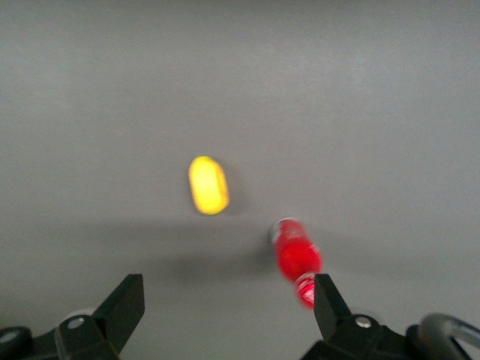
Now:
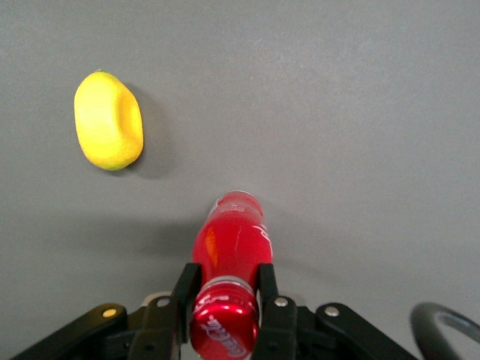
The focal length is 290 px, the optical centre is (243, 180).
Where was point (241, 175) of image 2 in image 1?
[289, 207]
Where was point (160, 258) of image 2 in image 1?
[241, 264]
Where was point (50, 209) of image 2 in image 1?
[169, 239]
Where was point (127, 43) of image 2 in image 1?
[210, 131]
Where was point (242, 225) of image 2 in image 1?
[304, 246]
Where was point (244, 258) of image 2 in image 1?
[311, 265]
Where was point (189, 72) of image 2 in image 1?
[251, 146]
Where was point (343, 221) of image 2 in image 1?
[358, 231]
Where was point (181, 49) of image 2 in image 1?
[245, 132]
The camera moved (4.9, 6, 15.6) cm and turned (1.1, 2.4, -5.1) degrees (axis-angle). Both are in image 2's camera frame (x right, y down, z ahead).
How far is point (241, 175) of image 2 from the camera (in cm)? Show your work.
Match in image 1: (289, 207)
Lens distortion: small
Corrected for the turn = (289, 207) rotated by (-1.1, -2.4, 5.1) degrees = (274, 216)
Disparity in y = 216 − 175 = 41 px
Pixels from centre = 216 − 180 = 36 px
Depth = (focal length × move down − pixels from centre × move ahead) ÷ disparity = (290 × 6 − 36 × 15.6) ÷ 41 = (1740 − 561.6) ÷ 41 = 1178.4 ÷ 41 = 28.7 cm
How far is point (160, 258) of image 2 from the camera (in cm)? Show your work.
Match in image 1: (241, 264)
Lens distortion: small
Corrected for the turn = (241, 264) rotated by (-1.1, -2.4, 5.1) degrees = (221, 269)
Disparity in x = 221 − 160 = 61 px
Pixels from centre = 221 − 243 = -22 px
Depth = (focal length × move right − pixels from centre × move ahead) ÷ disparity = (290 × 4.9 − (-22) × 15.6) ÷ 61 = (1421 − (-343.2)) ÷ 61 = 1764.2 ÷ 61 = 28.9 cm
